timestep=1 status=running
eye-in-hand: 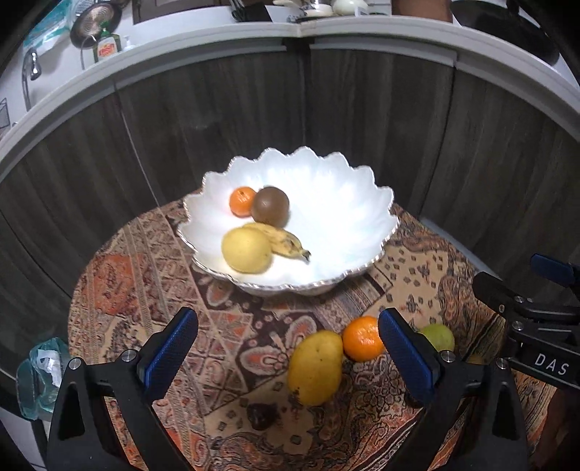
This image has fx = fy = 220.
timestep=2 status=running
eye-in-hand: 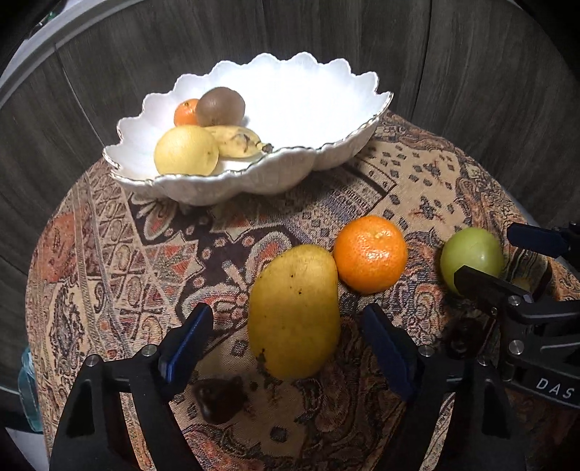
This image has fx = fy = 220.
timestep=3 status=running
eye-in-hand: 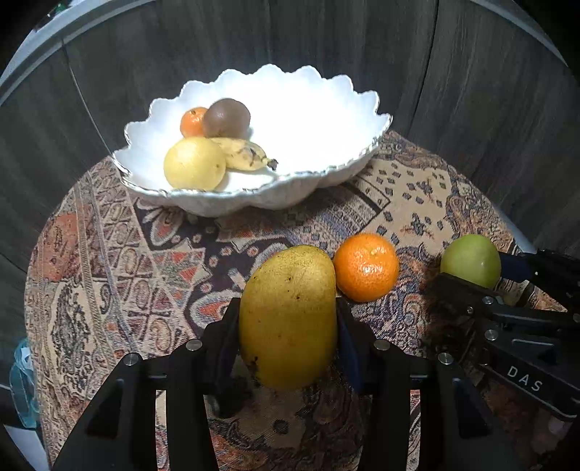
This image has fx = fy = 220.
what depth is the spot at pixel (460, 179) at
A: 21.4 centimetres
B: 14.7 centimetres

A: 21.4 centimetres

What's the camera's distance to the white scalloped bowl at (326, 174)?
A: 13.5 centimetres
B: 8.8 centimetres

A: 13.5 centimetres

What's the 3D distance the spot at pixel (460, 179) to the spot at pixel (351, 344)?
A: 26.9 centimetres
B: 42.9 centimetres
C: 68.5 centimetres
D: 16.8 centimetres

A: 26.9 centimetres

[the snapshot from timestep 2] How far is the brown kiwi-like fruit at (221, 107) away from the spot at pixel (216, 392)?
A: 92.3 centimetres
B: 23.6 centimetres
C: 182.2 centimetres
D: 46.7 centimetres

B: 23.6 centimetres

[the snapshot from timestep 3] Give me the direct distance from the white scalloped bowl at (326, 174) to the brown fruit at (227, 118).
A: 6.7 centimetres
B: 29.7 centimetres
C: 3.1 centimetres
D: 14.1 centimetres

D: 14.1 centimetres

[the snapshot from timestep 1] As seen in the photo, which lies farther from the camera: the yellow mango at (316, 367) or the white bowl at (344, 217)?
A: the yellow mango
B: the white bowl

B: the white bowl

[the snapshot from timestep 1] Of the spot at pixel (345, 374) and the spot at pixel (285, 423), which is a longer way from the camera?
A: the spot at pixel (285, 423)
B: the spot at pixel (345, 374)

B: the spot at pixel (345, 374)

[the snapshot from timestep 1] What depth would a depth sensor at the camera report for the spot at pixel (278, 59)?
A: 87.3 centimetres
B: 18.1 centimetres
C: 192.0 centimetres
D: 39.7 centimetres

D: 39.7 centimetres

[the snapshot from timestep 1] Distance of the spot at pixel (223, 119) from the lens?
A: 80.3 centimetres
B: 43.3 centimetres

B: 43.3 centimetres

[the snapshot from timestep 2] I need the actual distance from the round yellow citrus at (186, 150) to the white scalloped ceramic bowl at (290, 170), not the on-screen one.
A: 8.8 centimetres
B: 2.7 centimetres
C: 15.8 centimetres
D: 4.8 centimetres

A: 8.8 centimetres

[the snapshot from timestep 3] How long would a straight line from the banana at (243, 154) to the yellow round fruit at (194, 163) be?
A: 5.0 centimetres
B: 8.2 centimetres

A: 5.0 centimetres

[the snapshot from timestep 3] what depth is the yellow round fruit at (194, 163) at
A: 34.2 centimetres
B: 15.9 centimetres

B: 15.9 centimetres

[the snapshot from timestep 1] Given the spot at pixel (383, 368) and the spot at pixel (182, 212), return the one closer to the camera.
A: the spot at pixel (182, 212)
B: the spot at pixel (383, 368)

B: the spot at pixel (383, 368)

